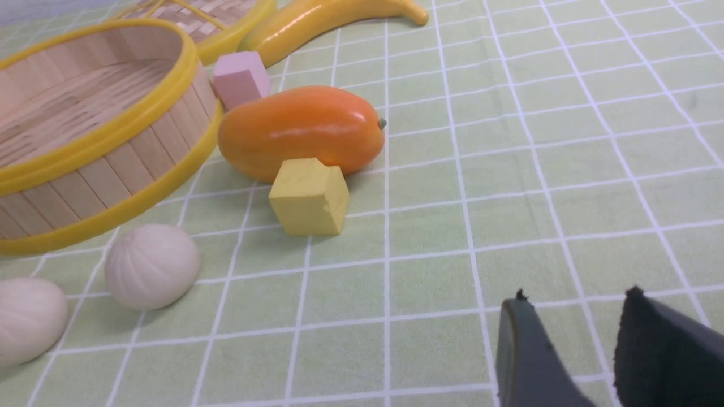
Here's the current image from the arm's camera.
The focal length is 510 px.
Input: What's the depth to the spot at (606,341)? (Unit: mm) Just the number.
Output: 231
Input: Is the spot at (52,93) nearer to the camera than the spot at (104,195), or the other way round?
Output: spot at (104,195)
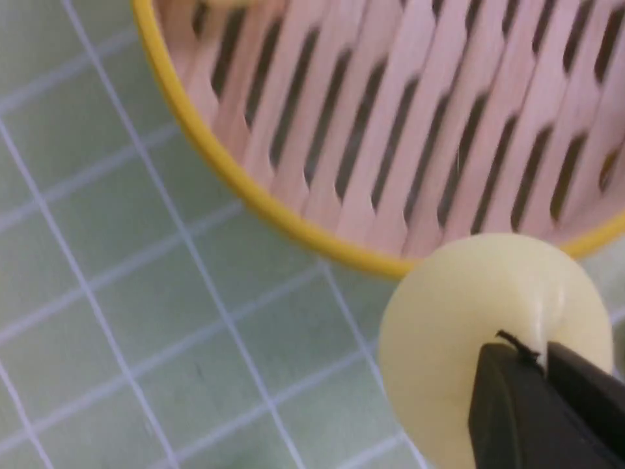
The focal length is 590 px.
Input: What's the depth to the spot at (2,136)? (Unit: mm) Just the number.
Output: 251
